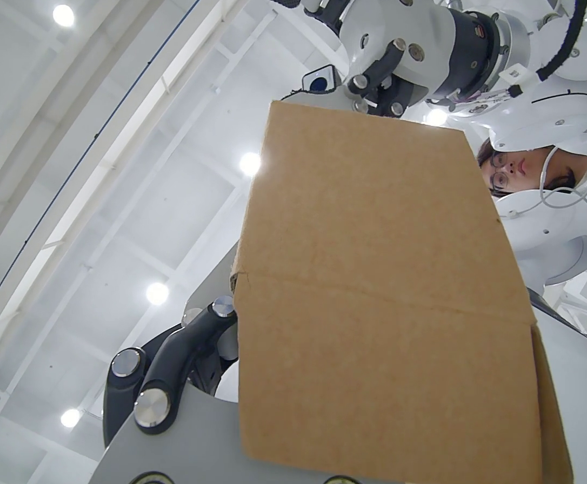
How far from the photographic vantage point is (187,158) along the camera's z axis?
2.753 meters

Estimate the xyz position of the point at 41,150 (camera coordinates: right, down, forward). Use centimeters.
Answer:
(-232.3, -83.5, 202.4)

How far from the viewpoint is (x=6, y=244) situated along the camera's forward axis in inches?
86.19

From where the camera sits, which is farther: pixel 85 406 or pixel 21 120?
pixel 85 406

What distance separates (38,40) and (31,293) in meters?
2.540

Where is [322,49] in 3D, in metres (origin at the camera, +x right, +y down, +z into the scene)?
(0.339, -2.256, 2.972)

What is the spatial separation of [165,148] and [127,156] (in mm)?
404

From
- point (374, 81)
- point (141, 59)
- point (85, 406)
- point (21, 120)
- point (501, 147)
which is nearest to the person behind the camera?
point (374, 81)

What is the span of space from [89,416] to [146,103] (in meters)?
3.737

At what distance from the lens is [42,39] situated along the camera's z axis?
6.568 feet

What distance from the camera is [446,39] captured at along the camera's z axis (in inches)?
6.15

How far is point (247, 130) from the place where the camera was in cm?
291.3

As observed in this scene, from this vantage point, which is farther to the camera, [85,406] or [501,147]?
[85,406]

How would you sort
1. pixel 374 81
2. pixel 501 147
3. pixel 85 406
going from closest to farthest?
pixel 374 81, pixel 501 147, pixel 85 406

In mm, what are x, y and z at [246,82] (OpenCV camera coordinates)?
(-557, -1801, 2818)

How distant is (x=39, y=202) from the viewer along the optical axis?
2211 mm

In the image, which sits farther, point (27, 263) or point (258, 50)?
point (258, 50)

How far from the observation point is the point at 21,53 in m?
1.961

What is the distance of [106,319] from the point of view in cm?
274.9

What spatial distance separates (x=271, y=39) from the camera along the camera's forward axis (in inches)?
110.61

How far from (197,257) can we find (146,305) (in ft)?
2.642

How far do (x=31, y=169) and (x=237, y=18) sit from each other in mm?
2647

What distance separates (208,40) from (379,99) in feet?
10.798
